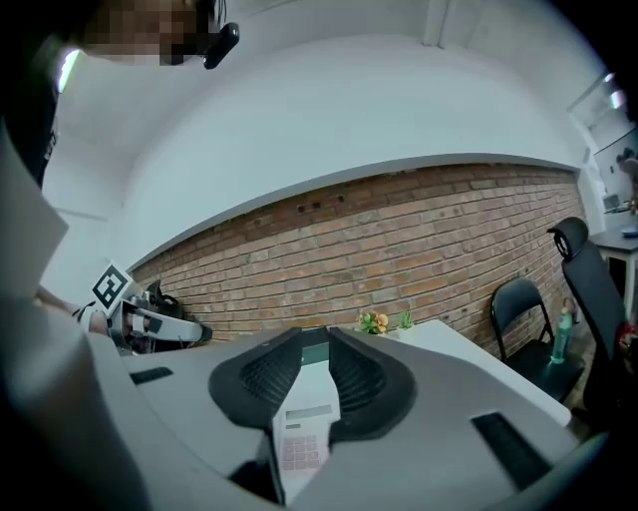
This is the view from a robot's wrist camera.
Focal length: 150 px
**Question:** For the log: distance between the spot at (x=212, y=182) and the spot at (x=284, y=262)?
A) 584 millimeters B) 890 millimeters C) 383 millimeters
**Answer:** A

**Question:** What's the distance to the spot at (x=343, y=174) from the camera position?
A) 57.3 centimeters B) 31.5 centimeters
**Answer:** A

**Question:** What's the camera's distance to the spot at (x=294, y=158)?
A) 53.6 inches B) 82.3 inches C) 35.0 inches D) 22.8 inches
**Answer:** D

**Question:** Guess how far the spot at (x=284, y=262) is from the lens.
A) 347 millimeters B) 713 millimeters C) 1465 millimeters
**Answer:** B

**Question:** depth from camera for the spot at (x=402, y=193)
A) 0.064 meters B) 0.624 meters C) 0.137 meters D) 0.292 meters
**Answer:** B

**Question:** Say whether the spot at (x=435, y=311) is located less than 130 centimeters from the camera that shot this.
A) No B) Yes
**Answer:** B

